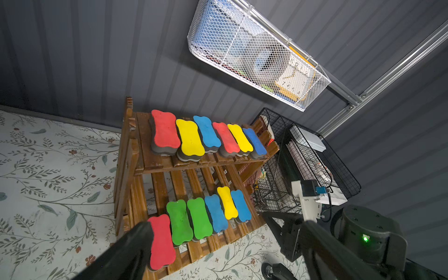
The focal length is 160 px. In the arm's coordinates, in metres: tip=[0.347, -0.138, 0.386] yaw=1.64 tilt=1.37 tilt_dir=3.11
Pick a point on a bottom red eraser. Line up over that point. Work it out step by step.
Bottom red eraser: at (162, 248)
Where the gripper would land: below the image
Error right in the image ≈ -0.009 m
Error up in the image ≈ 0.037 m
Image right, in the arm's axes = (cos(yaw), sin(yaw)) = (cos(1.64), sin(1.64)) = (-0.069, 0.998)
Image up, in the arm's axes = (-sin(yaw), cos(yaw)) = (-0.998, -0.069)
Move = error right · image right + error up · image up = -0.009 · (-0.069, 0.998) + 0.037 · (-0.998, -0.069) = (-0.036, -0.012) m
Target = tip + move = (0.347, -0.138) + (-0.036, -0.012) = (0.311, -0.150) m
Distance to move = √((-0.036)² + (-0.012)²) = 0.038 m
Lined up before moving (within 0.02 m)? 0.038 ≥ 0.02, so no
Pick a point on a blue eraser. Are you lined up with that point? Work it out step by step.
Blue eraser: at (220, 224)
Where the gripper would land: below the image
Error right in the image ≈ 0.081 m
Error up in the image ≈ 0.088 m
Image right, in the arm's axes = (cos(yaw), sin(yaw)) = (cos(1.64), sin(1.64)) = (-0.069, 0.998)
Image up, in the arm's axes = (-sin(yaw), cos(yaw)) = (-0.998, -0.069)
Move = error right · image right + error up · image up = 0.081 · (-0.069, 0.998) + 0.088 · (-0.998, -0.069) = (-0.093, 0.075) m
Target = tip + move = (0.347, -0.138) + (-0.093, 0.075) = (0.254, -0.063) m
Distance to move = √((-0.093)² + 0.075²) = 0.119 m
Lined up (within 0.02 m)? 0.119 ≥ 0.02, so no
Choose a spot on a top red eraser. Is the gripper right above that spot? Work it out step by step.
Top red eraser: at (165, 138)
Where the gripper would land: below the image
Error right in the image ≈ -0.056 m
Error up in the image ≈ 0.138 m
Image right, in the arm's axes = (cos(yaw), sin(yaw)) = (cos(1.64), sin(1.64)) = (-0.069, 0.998)
Image up, in the arm's axes = (-sin(yaw), cos(yaw)) = (-0.998, -0.069)
Move = error right · image right + error up · image up = -0.056 · (-0.069, 0.998) + 0.138 · (-0.998, -0.069) = (-0.134, -0.065) m
Target = tip + move = (0.347, -0.138) + (-0.134, -0.065) = (0.213, -0.203) m
Distance to move = √((-0.134)² + (-0.065)²) = 0.149 m
Lined up (within 0.02 m)? 0.149 ≥ 0.02, so no
